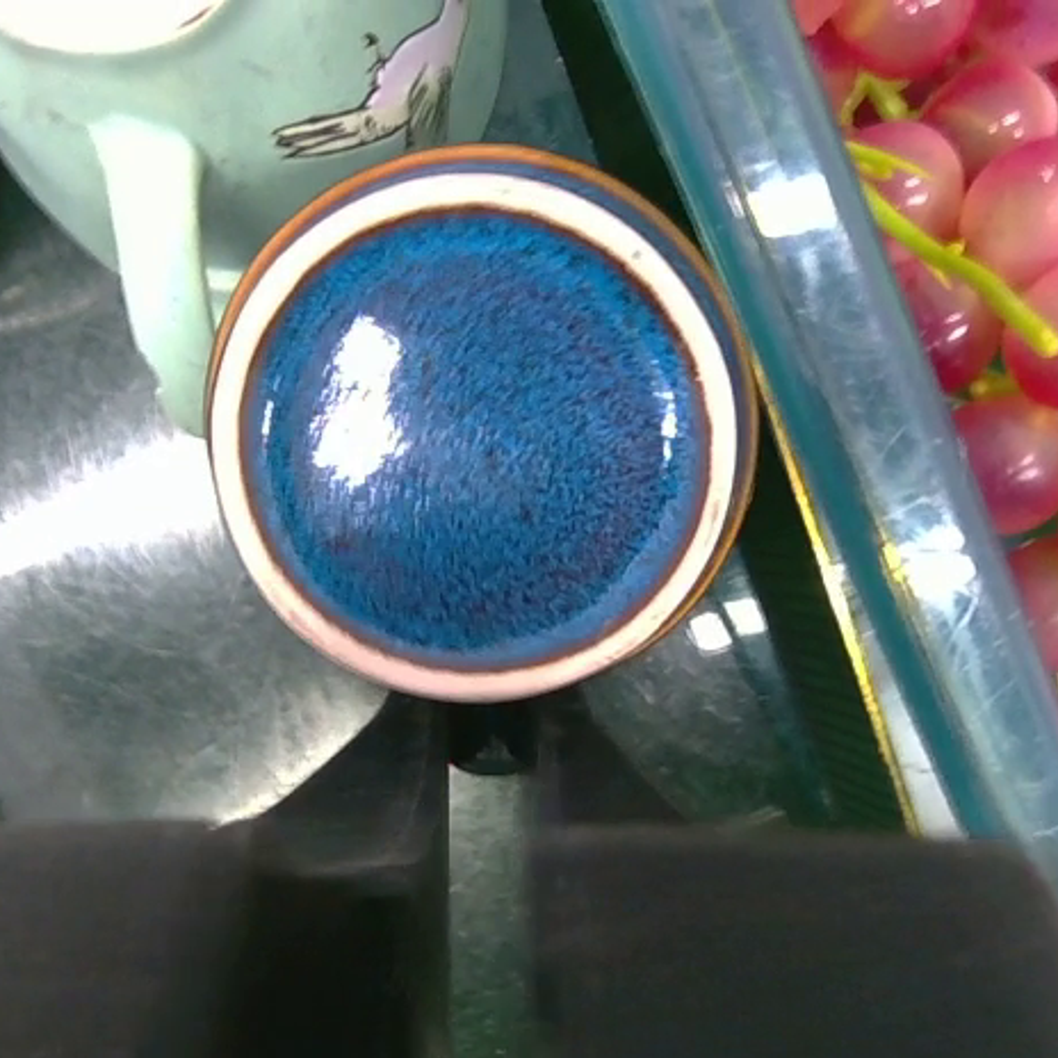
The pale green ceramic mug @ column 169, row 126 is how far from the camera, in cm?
10.4 cm.
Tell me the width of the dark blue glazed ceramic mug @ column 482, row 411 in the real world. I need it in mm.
53 mm.
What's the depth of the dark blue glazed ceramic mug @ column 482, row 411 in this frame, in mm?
86 mm.
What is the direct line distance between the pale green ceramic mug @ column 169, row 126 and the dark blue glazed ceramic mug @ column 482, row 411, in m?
0.056 m.
